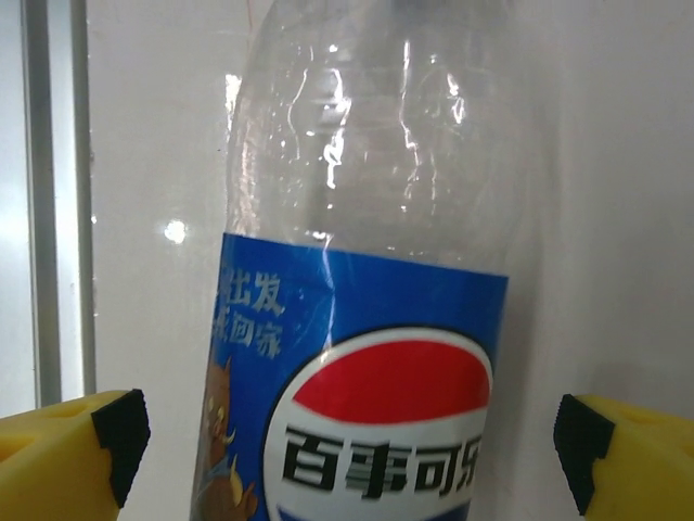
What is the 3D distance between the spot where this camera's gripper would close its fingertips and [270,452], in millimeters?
22

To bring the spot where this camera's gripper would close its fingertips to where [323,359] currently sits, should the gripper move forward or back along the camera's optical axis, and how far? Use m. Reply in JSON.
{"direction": "back", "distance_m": 0.018}

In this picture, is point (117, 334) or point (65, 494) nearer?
point (65, 494)

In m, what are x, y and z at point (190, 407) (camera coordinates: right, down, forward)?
(-0.050, 0.047, 0.137)

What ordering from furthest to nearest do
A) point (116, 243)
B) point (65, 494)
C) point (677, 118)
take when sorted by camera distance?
point (116, 243), point (677, 118), point (65, 494)

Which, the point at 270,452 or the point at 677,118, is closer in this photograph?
the point at 270,452

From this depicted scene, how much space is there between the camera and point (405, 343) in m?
0.076

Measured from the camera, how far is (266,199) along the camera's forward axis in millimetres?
131

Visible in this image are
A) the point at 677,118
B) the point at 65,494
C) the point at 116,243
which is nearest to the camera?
the point at 65,494

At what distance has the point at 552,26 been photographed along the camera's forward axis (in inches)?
4.65

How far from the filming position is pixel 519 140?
11.9 cm

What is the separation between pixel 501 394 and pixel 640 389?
0.123ft

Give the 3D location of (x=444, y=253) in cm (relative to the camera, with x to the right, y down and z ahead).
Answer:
(2.8, -0.2, 12.1)

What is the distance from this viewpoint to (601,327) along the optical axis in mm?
118

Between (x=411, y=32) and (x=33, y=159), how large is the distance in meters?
0.129

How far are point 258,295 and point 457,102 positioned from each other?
0.264 feet

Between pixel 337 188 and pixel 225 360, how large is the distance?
0.059m

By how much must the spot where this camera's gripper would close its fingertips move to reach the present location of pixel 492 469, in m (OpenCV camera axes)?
(0.042, 0.027, 0.029)

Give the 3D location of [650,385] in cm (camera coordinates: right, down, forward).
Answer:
(8.5, 3.5, 11.7)

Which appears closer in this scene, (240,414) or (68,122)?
(240,414)

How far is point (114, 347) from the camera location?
14.0 centimetres

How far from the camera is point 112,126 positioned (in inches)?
5.44

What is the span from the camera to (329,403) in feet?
0.247

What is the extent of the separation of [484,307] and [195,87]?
111 mm

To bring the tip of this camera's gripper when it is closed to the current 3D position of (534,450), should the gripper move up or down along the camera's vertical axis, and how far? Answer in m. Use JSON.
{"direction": "down", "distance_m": 0.021}

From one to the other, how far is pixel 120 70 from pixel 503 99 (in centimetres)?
12.0

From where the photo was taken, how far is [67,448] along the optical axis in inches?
2.75
